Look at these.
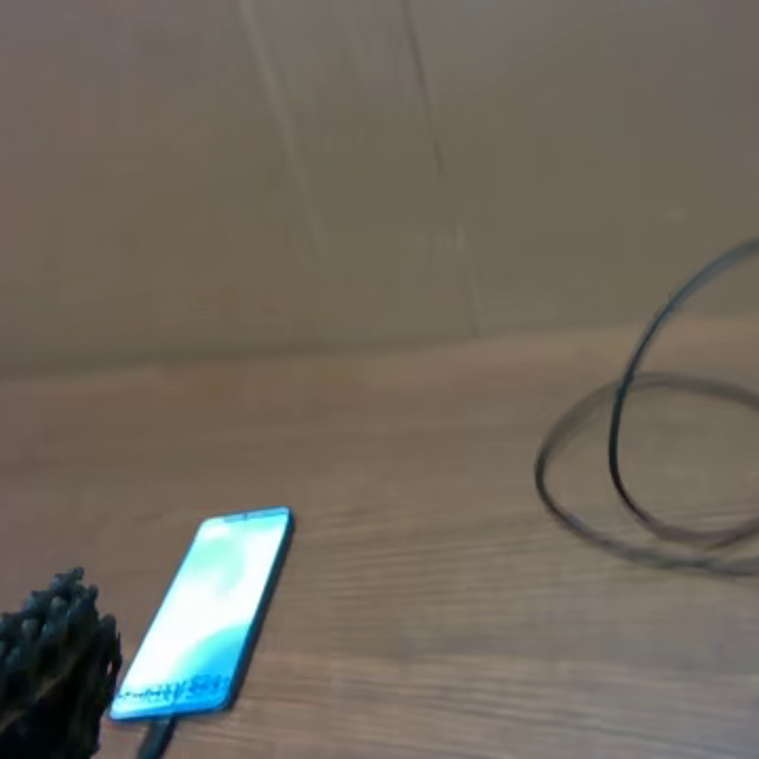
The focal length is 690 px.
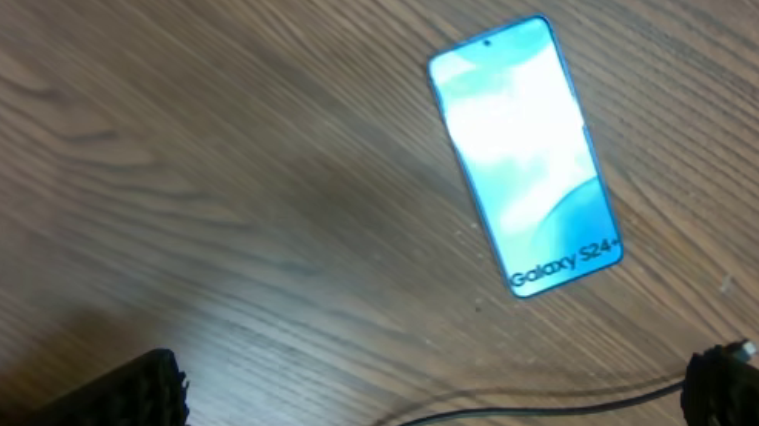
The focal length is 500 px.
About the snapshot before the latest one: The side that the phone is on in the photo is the left.
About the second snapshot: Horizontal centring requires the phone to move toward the left.
